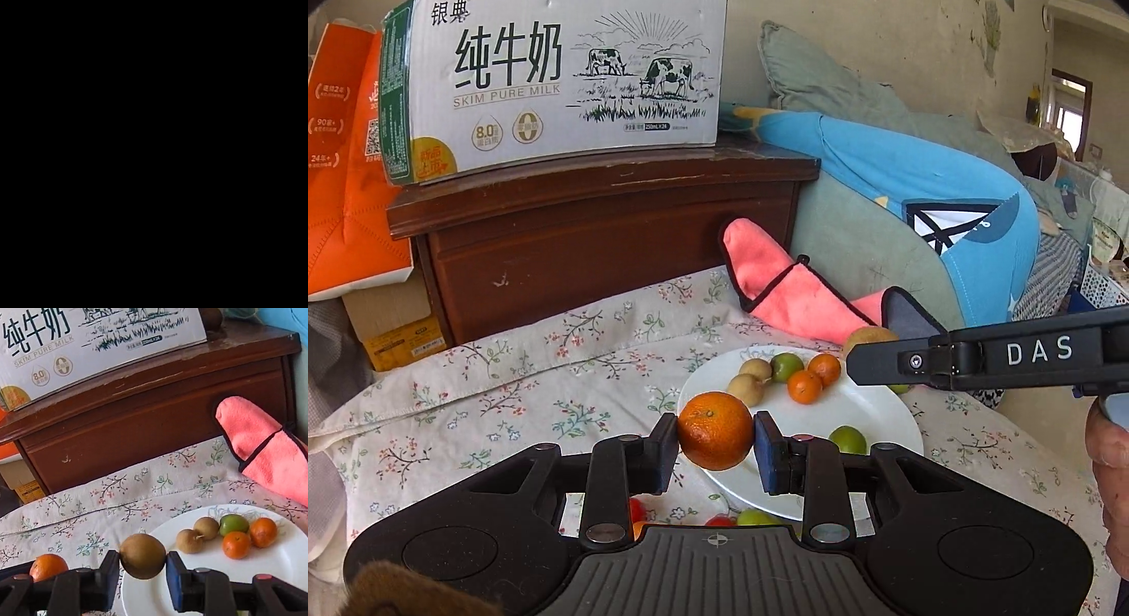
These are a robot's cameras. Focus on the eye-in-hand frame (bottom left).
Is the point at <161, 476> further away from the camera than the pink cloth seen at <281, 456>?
yes
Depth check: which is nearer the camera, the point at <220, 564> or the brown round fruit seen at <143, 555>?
brown round fruit seen at <143, 555>
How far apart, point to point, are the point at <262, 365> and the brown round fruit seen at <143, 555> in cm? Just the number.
36.0
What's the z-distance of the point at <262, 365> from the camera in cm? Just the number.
38.6
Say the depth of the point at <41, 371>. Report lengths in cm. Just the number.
41.3
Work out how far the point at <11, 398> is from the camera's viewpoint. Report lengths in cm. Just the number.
42.8
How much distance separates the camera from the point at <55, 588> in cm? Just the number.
7.7
